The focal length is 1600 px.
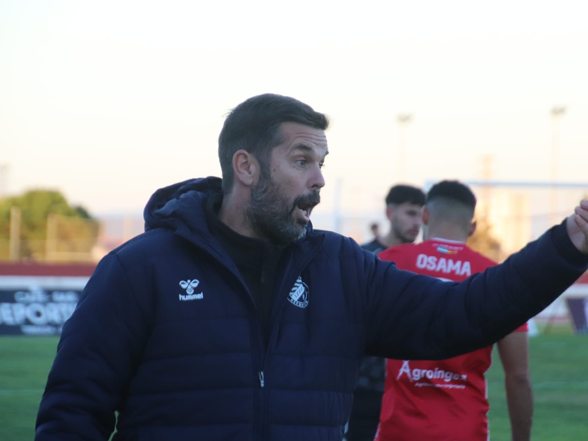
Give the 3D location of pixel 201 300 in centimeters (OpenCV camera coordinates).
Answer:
(-28, 24, 478)

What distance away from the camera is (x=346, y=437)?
34.4 ft

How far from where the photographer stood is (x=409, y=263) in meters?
8.10

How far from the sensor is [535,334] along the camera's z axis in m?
41.5

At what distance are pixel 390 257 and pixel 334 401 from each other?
133 inches

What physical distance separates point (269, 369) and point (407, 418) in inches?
112

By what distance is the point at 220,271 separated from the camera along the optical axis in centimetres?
490

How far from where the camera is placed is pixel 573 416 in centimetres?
1875

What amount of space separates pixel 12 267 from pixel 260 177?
151 ft

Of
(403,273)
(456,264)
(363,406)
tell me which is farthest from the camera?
(363,406)

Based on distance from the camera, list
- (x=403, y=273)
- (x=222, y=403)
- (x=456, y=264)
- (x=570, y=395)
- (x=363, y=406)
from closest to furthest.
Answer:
(x=222, y=403), (x=403, y=273), (x=456, y=264), (x=363, y=406), (x=570, y=395)

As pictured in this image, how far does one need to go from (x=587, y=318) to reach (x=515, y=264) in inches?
1474

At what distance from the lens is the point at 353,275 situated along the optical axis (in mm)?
5298

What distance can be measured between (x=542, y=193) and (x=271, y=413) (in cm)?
4406

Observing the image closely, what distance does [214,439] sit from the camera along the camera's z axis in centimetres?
453

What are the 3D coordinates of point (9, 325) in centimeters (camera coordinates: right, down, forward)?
(-668, 247, 3769)

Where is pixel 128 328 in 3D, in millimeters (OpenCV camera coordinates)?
(-482, 313, 4666)

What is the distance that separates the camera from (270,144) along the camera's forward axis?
519 cm

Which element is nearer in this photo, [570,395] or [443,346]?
[443,346]

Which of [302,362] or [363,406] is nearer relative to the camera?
[302,362]

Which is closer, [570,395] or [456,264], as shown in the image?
[456,264]

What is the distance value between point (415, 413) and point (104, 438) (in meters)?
2.98

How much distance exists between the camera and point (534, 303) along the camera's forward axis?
4.75 metres
